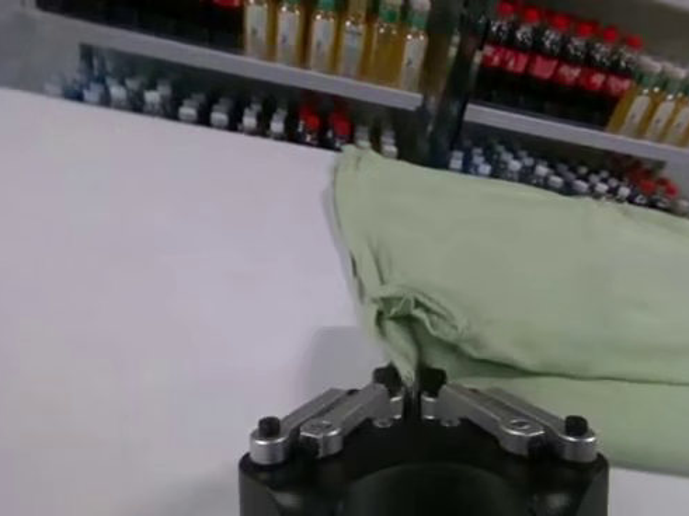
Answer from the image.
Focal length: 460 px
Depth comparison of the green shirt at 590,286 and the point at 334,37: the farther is the point at 334,37.
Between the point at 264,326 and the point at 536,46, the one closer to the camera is the point at 264,326.
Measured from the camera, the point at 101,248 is 27.3 cm away.
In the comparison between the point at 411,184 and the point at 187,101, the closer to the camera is the point at 411,184.
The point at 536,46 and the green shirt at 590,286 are 96.2 cm apart.
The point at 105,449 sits 17.6 cm from the camera.
